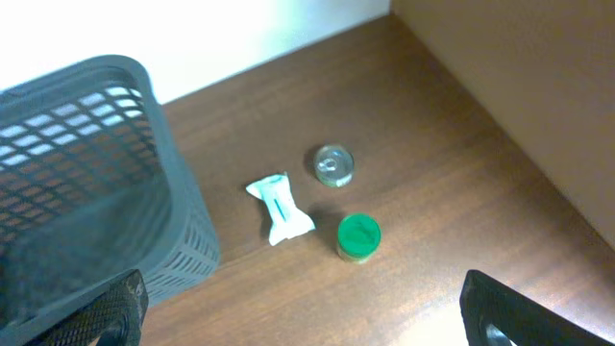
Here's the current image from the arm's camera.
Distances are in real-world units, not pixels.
Distance (the spot at pixel <204, 278>, the spot at pixel <560, 300>) ... 581 mm
3D distance between the spot at pixel <552, 79> and the spot at pixel <338, 83> ... 389 mm
viewer distance to the spot at pixel <564, 149> ... 529 mm
distance between the spot at pixel <564, 149> and the spot at pixel <445, 175> ... 193 mm
the spot at pixel <204, 278> camera range ... 518 mm
the spot at pixel <445, 175> z-depth ... 600 mm
closer to viewer the spot at pixel <338, 83> vs the spot at pixel <47, 49> ... the spot at pixel <47, 49>
